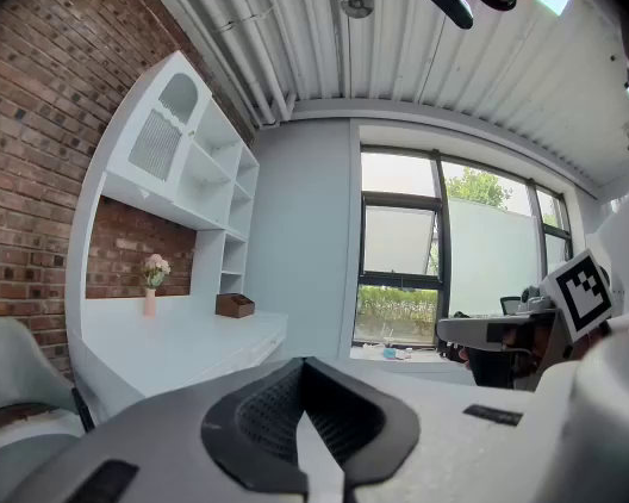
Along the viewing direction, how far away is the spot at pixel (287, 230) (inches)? 63.9
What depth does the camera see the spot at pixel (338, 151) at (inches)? 69.3
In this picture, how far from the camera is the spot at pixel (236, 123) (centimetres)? 153.0
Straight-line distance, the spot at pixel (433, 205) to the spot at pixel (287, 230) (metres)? 1.606
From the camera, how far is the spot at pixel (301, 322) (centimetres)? 146.5
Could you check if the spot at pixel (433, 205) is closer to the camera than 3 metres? Yes.
